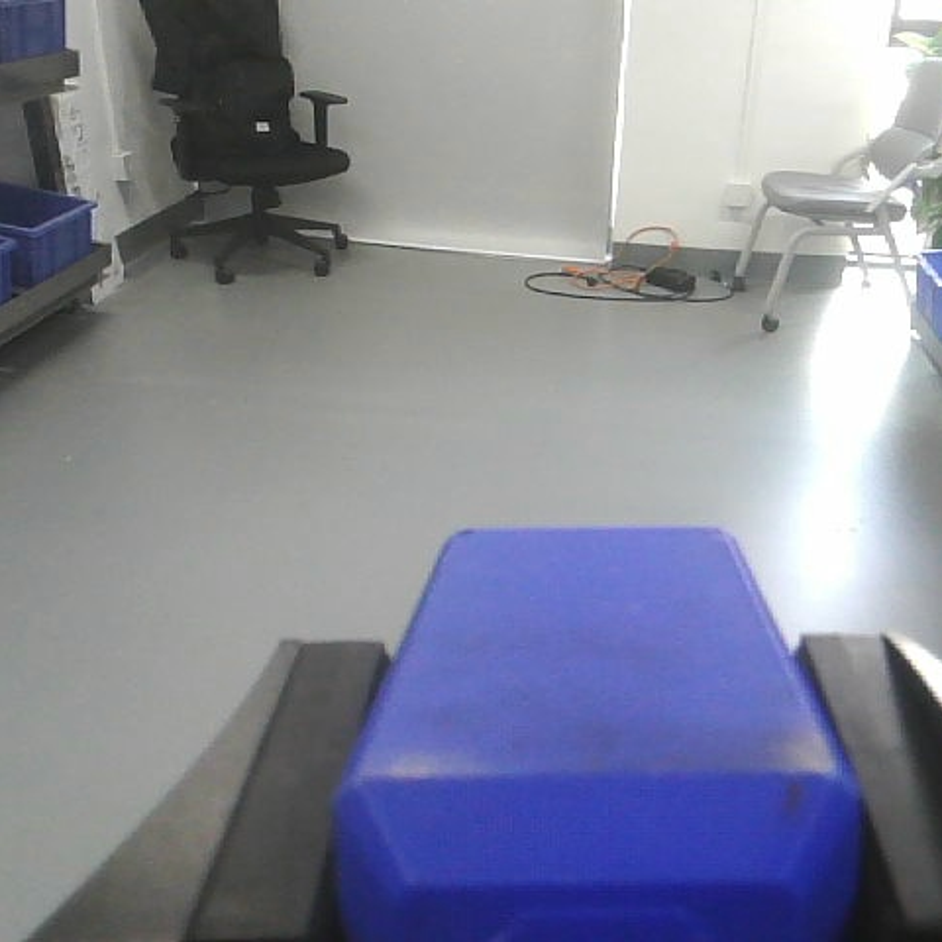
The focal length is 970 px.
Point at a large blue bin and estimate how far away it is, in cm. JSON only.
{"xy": [599, 756], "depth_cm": 8.2}
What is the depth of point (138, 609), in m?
1.701
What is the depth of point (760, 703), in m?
0.089
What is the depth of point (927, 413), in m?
2.640
